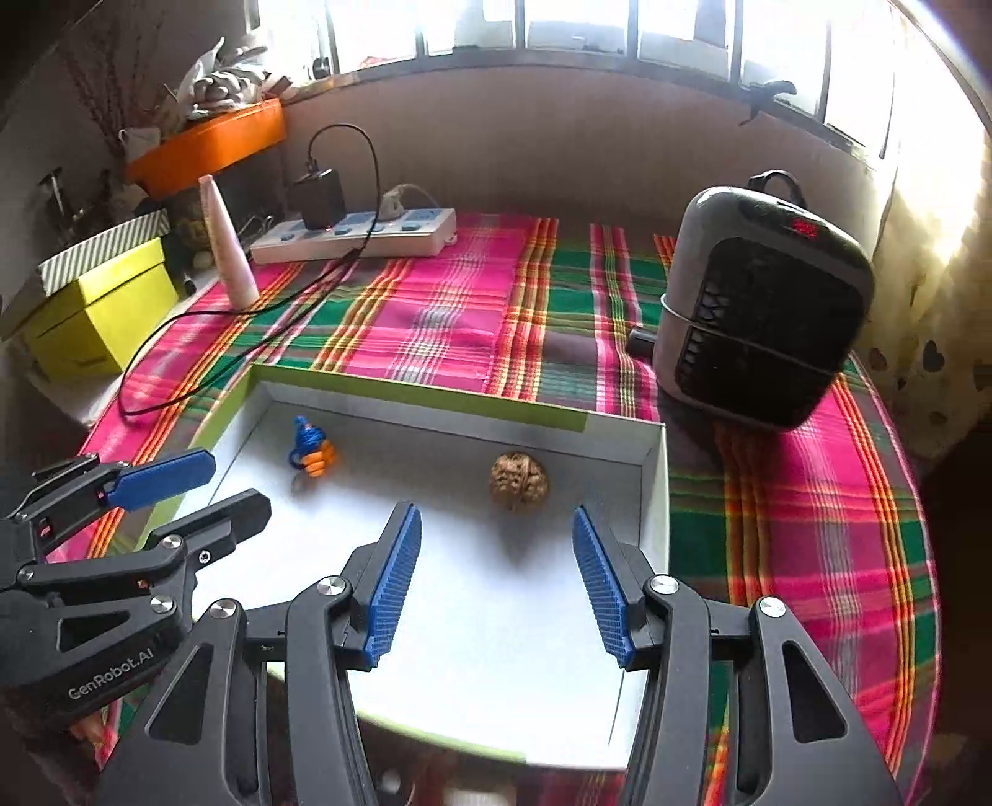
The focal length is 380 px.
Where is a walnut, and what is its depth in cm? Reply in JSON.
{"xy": [518, 481], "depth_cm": 16.3}
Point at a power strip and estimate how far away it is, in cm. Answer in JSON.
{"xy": [354, 239], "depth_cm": 34.4}
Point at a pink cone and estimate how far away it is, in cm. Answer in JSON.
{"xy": [227, 245], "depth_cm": 26.5}
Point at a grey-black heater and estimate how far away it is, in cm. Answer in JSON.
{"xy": [760, 310], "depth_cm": 14.7}
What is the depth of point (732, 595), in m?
0.142
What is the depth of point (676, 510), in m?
0.174
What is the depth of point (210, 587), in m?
0.147
